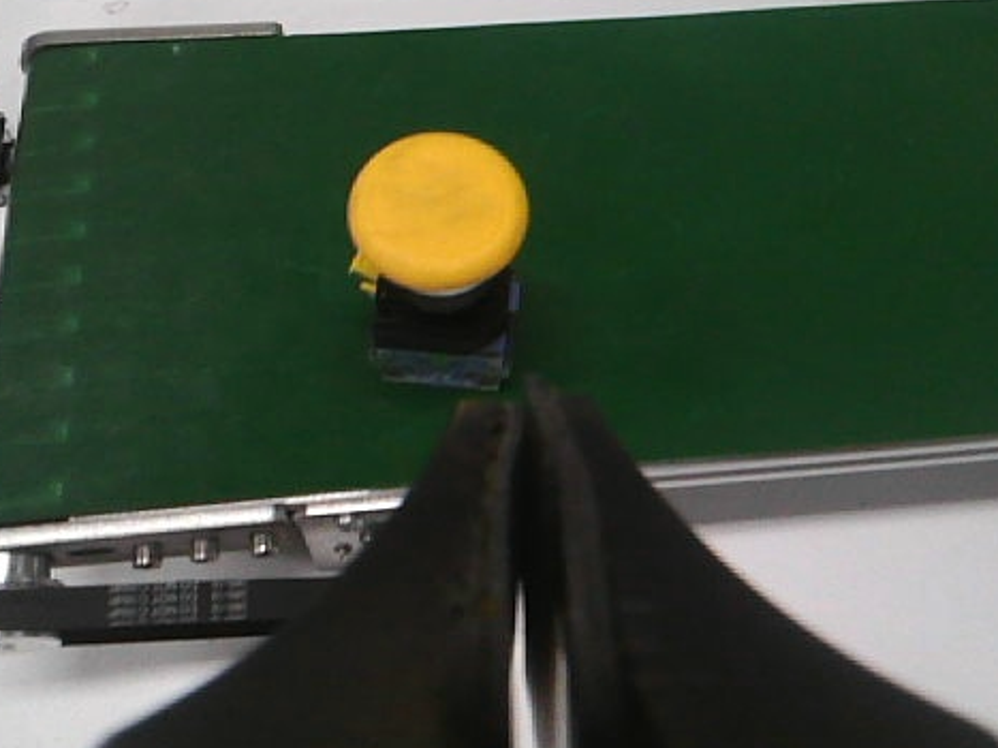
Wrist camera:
Input: If this photo were printed on thin paper and viewed through the back against a light, would the green conveyor belt at (x=864, y=223) appear to the left or right of the yellow button at (x=437, y=201)?
Output: left
Input: Sharing only one half of the picture, right or left, which half would mostly show the green conveyor belt at (x=864, y=223)?
Output: right
